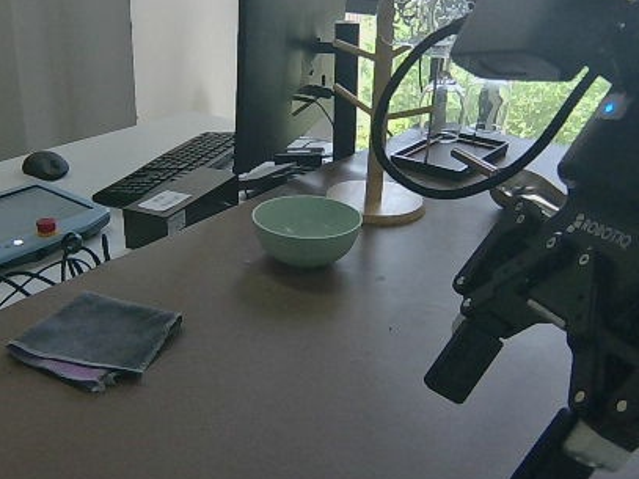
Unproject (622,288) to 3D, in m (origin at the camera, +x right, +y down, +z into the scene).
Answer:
(0.117, 0.019, 0.286)

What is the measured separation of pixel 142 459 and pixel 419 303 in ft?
1.17

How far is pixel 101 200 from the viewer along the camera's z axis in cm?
132.5

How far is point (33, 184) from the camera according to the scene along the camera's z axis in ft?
4.36

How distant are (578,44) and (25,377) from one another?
0.56m

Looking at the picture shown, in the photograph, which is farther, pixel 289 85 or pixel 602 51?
pixel 289 85

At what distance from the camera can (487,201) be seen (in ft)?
3.59

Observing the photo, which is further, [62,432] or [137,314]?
[137,314]

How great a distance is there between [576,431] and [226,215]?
775mm

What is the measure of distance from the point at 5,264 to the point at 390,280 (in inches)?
22.47

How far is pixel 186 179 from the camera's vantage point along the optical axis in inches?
50.67

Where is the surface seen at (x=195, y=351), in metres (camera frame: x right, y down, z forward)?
(-0.120, 0.108, 0.706)

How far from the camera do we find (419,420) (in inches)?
24.61

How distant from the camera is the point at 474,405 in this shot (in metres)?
0.64

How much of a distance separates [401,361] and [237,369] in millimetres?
155

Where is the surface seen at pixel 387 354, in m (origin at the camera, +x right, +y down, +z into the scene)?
(0.065, 0.111, 0.712)

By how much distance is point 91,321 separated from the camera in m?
0.73

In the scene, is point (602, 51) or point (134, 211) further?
point (134, 211)

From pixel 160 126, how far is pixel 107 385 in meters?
1.28

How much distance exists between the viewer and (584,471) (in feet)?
0.94

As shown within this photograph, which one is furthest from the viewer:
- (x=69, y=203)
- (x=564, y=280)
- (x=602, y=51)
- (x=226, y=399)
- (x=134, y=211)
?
(x=69, y=203)

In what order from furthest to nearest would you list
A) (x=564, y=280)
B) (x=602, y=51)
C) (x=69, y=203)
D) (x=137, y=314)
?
(x=69, y=203), (x=137, y=314), (x=564, y=280), (x=602, y=51)

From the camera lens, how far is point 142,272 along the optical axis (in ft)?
2.78
